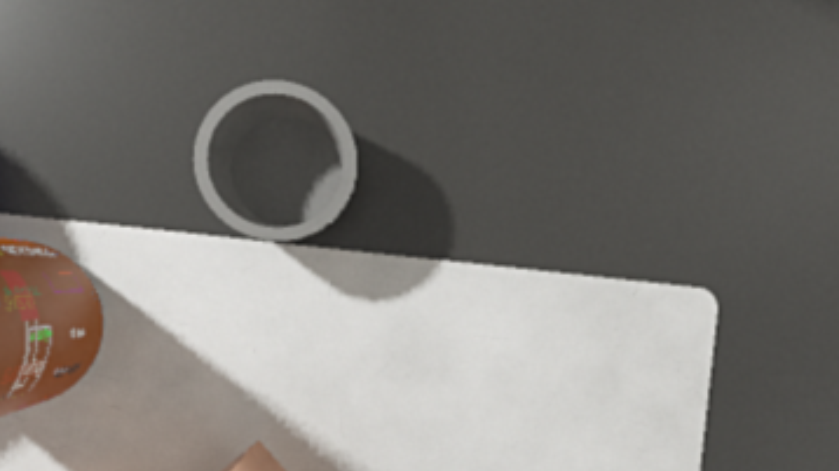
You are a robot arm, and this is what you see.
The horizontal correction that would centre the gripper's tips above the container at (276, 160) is 125 mm.
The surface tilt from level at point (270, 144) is 0°.
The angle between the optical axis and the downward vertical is 3°.
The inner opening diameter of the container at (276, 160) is 50 mm.
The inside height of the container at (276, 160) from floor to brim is 31 mm.
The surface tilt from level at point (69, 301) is 90°.
